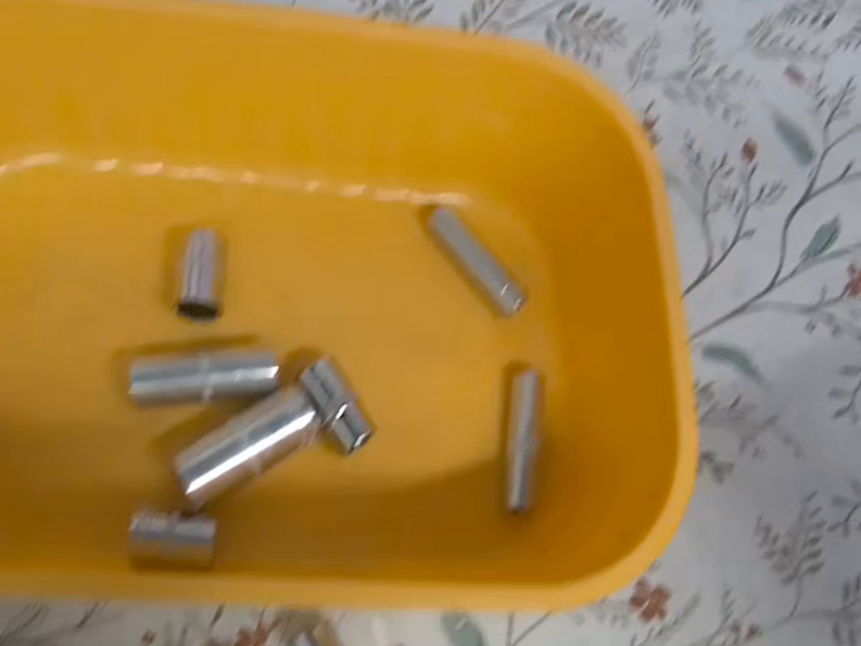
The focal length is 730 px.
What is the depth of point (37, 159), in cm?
26.0
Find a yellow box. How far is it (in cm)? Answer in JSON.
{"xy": [25, 131], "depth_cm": 25.1}
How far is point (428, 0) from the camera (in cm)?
30.8
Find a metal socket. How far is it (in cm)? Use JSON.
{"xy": [473, 258], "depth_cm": 26.4}
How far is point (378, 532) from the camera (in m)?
0.24
